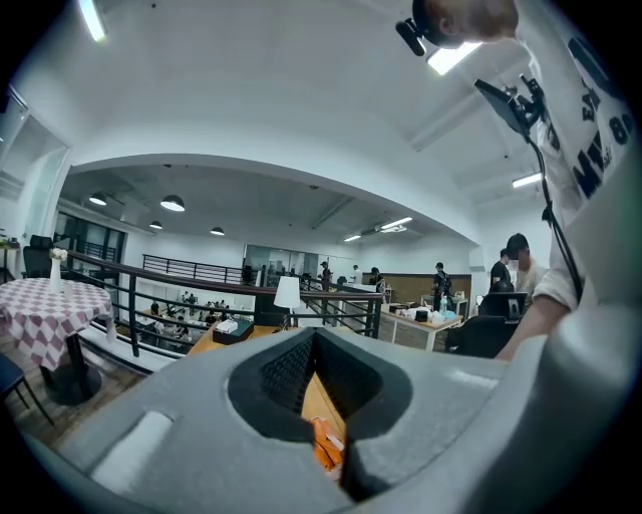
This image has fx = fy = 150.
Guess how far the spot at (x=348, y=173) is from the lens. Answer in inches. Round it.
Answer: About 62 inches from the camera.
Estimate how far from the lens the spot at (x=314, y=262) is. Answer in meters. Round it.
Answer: Depth: 6.08 meters.
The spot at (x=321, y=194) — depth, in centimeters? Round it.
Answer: 438 centimeters.
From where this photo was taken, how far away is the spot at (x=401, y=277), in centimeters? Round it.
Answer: Approximately 512 centimeters.
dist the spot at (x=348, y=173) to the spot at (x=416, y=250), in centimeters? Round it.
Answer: That's roughly 443 centimeters.
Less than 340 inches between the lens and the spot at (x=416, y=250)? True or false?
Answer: True
